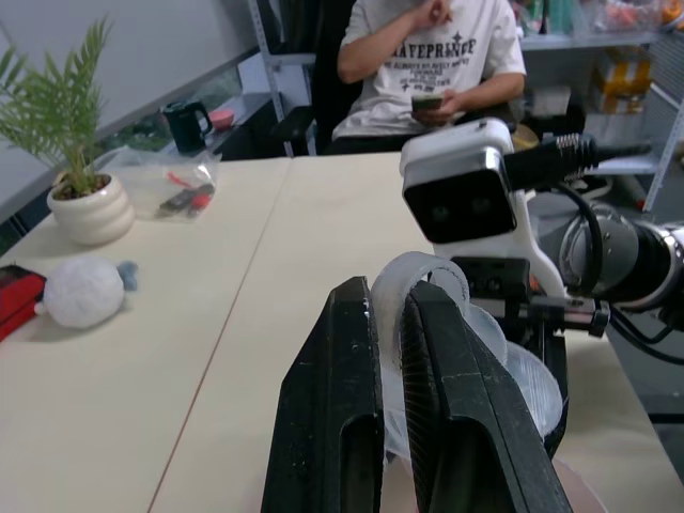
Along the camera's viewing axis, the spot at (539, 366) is sixteen centimetres out.
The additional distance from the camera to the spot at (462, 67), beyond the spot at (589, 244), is ninety-two centimetres.
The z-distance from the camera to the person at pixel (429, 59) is one hundred eighteen centimetres.
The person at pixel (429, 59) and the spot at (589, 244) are one hundred eight centimetres apart.
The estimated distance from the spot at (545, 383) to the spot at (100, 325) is forty-six centimetres.
